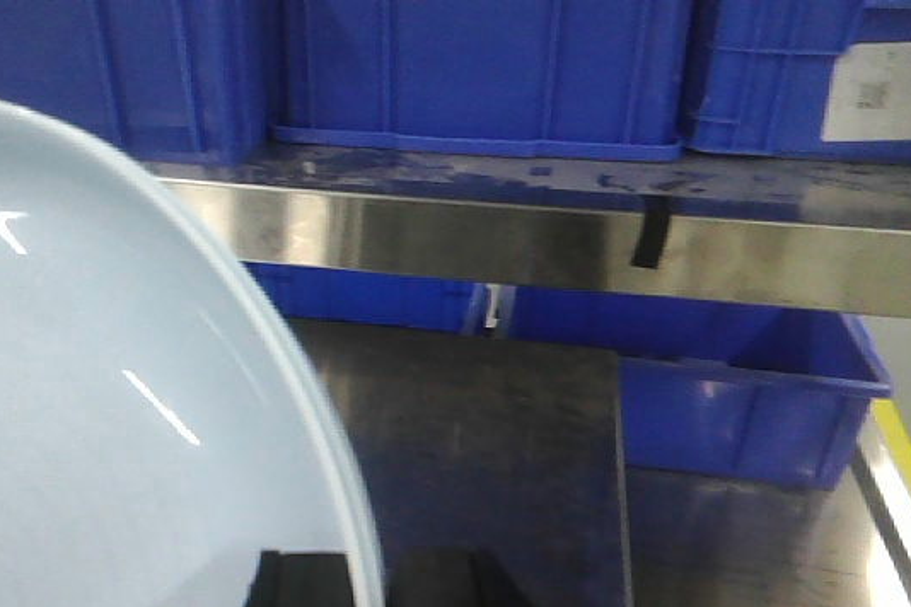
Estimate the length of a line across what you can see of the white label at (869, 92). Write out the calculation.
Actual span ≈ 7.6 cm
Edge pixels: (869, 43), (869, 142)
Span in pixels = 142 − 43 = 99 px
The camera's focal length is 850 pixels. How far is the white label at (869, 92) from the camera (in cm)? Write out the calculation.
Depth = focal length × actual span / span in pixels = 850 × 7.6 / 99 = 65.3 cm
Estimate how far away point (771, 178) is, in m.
0.646
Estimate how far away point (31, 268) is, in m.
0.151
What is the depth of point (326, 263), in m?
0.625
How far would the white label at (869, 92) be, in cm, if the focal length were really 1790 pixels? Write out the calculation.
Depth = focal length × actual span / span in pixels = 1790 × 7.6 / 99 = 137.4 cm
